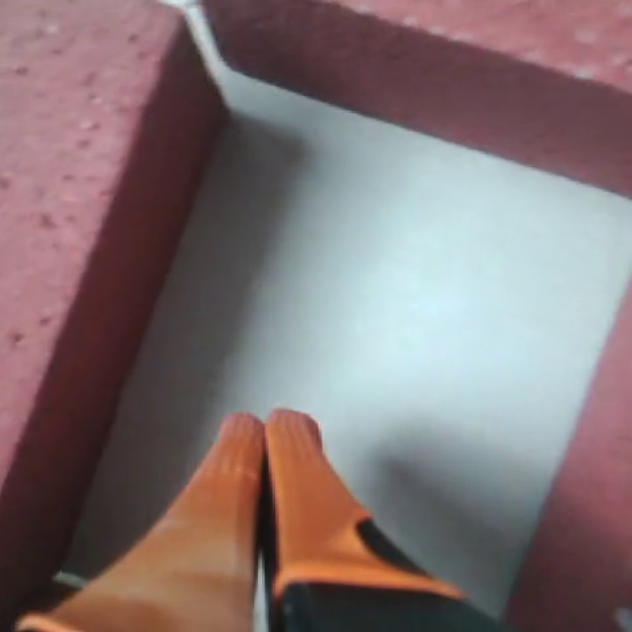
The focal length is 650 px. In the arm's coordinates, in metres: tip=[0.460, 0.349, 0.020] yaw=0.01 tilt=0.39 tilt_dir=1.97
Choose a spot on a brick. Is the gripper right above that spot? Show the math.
Brick: pixel (33, 137)
Where the gripper would land: (290, 419)
Offset right in the image ≈ -0.042 m
Offset up in the image ≈ 0.058 m
Image right, in the arm's axes = (cos(yaw), sin(yaw)) = (cos(0.01), sin(0.01)) = (1.000, 0.010)
Image up, in the arm's axes = (-sin(yaw), cos(yaw)) = (-0.010, 1.000)
Move = offset right × image right + offset up × image up = -0.042 × (1.000, 0.010) + 0.058 × (-0.010, 1.000) = (-0.043, 0.058) m
Target = tip + move = (0.460, 0.349) + (-0.043, 0.058) = (0.417, 0.407) m
Distance to move = √((-0.043)² + 0.058²) = 0.072 m
Lined up (within 0.02 m)? 0.072 ≥ 0.02, so no
